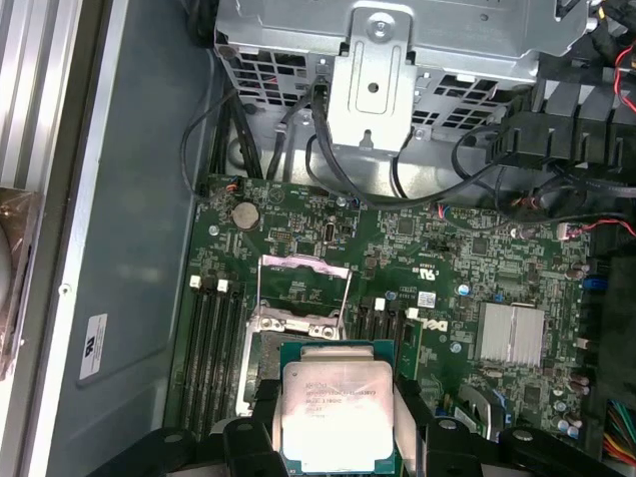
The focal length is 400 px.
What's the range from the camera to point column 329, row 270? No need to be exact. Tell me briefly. About 30 centimeters.
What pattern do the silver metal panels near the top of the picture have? They have grids of small dark vent holes.
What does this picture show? A gripper holds a processor chip over a green circuit board inside an open metal computer case, with an open socket, memory slots and cables around it.
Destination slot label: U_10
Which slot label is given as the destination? The destination slot label is U_10.
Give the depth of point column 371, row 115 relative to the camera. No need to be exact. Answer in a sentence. It's 23 centimeters away.
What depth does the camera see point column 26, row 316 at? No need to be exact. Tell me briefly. Estimated at 15 centimeters.
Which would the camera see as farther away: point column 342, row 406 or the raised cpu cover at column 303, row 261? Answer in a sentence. The raised cpu cover at column 303, row 261 is the farther one.
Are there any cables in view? Yes, several cables run across the upper part of the case.
